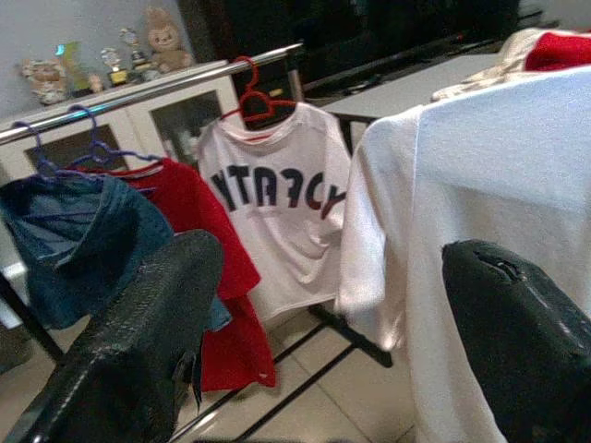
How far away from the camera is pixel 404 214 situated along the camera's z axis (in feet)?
1.167

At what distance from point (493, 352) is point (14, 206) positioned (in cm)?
79.8

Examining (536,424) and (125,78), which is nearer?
(536,424)

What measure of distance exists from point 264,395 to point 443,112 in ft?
3.412

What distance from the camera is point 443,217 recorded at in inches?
13.02

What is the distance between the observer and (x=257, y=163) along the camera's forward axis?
0.879 m

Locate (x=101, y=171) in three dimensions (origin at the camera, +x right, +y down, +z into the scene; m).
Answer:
(-0.356, -0.093, 0.671)

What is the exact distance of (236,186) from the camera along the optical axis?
0.908m

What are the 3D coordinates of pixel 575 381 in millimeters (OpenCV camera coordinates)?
(47, 27, 63)

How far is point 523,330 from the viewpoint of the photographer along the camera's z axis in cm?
7.0

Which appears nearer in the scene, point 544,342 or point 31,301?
point 544,342

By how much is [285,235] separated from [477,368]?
89.5 centimetres

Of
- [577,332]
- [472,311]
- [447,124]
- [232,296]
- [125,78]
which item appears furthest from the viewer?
[125,78]

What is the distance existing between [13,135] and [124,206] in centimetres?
19.6

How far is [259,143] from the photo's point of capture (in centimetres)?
84.4

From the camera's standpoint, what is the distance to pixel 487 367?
0.081 metres

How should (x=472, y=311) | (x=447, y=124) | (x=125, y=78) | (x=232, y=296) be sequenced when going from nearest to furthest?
(x=472, y=311), (x=447, y=124), (x=232, y=296), (x=125, y=78)

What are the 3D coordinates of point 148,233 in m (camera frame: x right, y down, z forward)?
(-0.254, 0.017, 0.630)

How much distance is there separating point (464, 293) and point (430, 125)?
25.5 cm

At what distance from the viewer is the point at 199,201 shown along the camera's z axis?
67.8cm

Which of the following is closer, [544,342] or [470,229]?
[544,342]

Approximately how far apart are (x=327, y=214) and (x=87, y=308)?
1.804 feet

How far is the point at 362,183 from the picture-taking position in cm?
37.7
